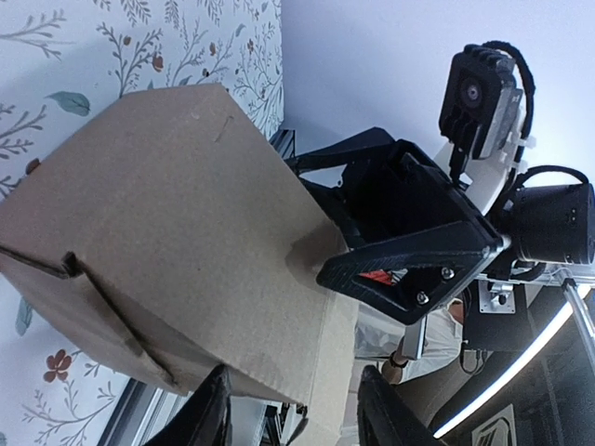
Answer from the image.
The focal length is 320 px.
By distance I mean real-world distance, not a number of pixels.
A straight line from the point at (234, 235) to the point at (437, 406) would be 199.5 inches long.
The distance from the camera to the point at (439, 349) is 41.2 inches.
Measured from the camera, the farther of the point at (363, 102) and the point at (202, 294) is the point at (363, 102).
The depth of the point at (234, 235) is 4.3 inches.
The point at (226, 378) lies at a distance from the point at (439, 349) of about 47.3 inches.
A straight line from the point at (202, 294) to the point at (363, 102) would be 20.1 inches long.
